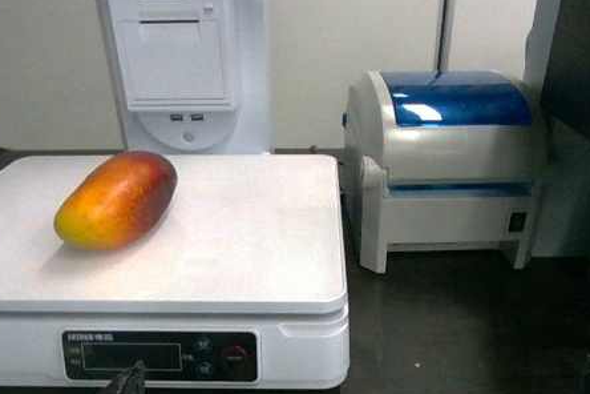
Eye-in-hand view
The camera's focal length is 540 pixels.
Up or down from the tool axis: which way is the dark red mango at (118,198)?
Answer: Down
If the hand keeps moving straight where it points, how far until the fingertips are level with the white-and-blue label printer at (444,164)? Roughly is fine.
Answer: 386 mm
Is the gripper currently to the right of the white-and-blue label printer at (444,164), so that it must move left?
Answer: No
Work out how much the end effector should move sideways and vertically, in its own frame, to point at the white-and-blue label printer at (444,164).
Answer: Right: 107 mm and down: 96 mm
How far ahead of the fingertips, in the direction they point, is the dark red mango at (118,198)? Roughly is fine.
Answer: 274 mm
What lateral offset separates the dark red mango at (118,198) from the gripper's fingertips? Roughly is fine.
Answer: Left: 148 mm
